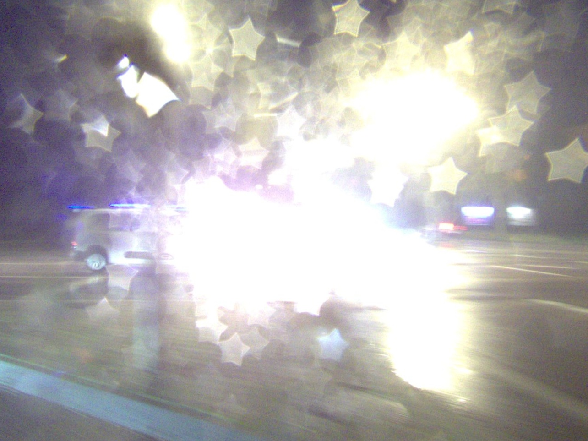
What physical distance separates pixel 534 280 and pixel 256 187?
26.5 feet

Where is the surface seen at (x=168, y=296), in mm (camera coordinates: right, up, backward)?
(-3522, -2071, -12514)

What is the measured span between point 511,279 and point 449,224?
72.9 ft

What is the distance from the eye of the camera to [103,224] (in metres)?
12.6

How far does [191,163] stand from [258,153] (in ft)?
91.5

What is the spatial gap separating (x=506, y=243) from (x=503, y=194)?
4.68 m

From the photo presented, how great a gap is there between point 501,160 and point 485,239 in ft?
22.1

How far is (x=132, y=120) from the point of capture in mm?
4147

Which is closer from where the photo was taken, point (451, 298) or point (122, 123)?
point (122, 123)

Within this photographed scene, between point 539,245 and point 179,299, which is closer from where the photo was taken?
point 179,299

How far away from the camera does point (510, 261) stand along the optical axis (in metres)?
16.4

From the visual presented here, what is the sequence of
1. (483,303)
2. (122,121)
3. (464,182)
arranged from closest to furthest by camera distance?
(122,121), (483,303), (464,182)

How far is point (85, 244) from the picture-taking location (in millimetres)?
12548

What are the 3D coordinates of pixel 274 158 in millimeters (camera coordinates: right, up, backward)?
(-283, 829, -6264)

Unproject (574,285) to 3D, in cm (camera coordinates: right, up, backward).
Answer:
(598, -135, -1047)

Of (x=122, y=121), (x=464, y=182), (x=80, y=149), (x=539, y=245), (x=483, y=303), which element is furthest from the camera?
(x=464, y=182)

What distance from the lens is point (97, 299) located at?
12.5 metres

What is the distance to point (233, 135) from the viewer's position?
6.14m

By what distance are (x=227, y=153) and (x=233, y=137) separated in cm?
22

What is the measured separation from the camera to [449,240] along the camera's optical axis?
32818 mm

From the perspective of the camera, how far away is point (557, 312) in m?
7.49

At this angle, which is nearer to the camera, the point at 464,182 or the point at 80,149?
the point at 80,149

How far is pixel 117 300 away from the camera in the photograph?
12.5 metres
